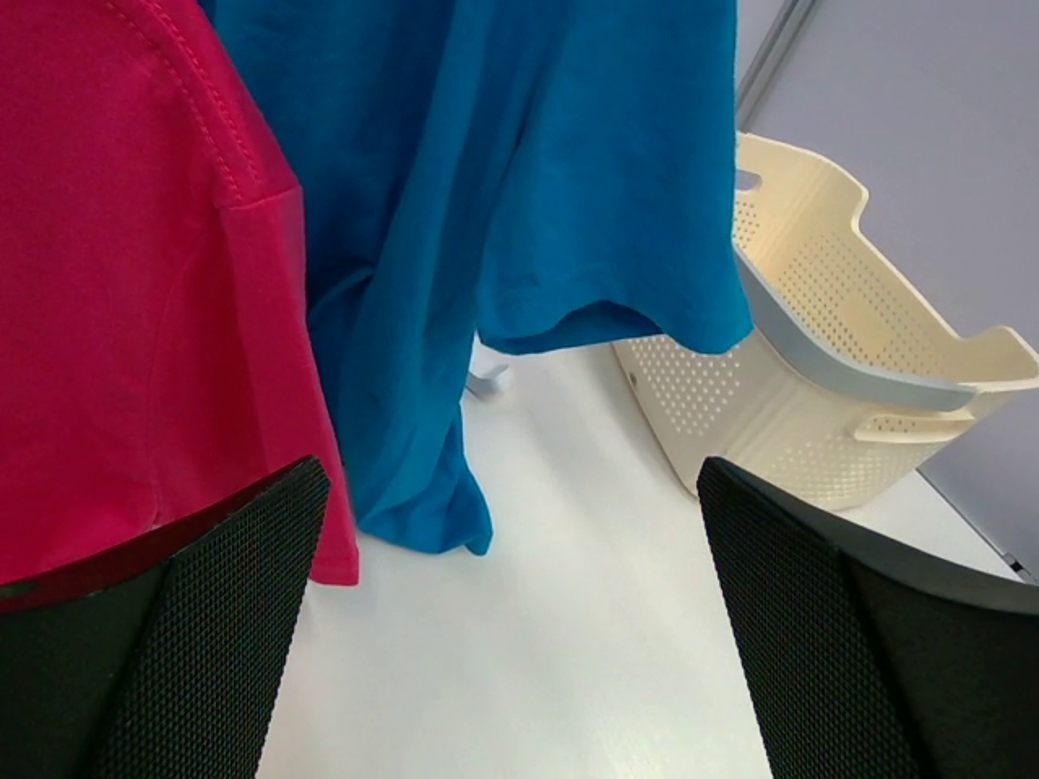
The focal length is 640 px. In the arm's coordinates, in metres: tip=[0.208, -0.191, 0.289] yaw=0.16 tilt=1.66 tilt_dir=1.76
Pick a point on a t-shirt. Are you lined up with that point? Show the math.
T-shirt: pixel (159, 388)
Where the gripper would land, going straight down: below the picture
Error right in the picture ≈ -0.123 m
Error up in the picture ≈ 0.094 m
Picture right, in the arm's axes = (cos(yaw), sin(yaw)) = (cos(0.16), sin(0.16)) = (0.987, 0.159)
Picture up, in the arm's axes = (-sin(yaw), cos(yaw)) = (-0.159, 0.987)
Move = error right · picture right + error up · picture up = -0.123 · (0.987, 0.159) + 0.094 · (-0.159, 0.987) = (-0.136, 0.073) m
Target = tip + move = (0.208, -0.191) + (-0.136, 0.073) = (0.072, -0.118) m
Distance to move = √((-0.136)² + 0.073²) = 0.154 m
Lined up (within 0.02 m)? 0.154 ≥ 0.02, so no
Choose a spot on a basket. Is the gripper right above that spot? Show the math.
Basket: pixel (853, 382)
Where the gripper would land, going straight down: below the picture
Error right in the picture ≈ 0.258 m
Error up in the picture ≈ 0.211 m
Picture right, in the arm's axes = (cos(yaw), sin(yaw)) = (cos(0.16), sin(0.16)) = (0.987, 0.159)
Picture up, in the arm's axes = (-sin(yaw), cos(yaw)) = (-0.159, 0.987)
Move = error right · picture right + error up · picture up = 0.258 · (0.987, 0.159) + 0.211 · (-0.159, 0.987) = (0.221, 0.249) m
Target = tip + move = (0.208, -0.191) + (0.221, 0.249) = (0.429, 0.058) m
Distance to move = √(0.221² + 0.249²) = 0.333 m
Lined up (within 0.02 m)? 0.333 ≥ 0.02, so no
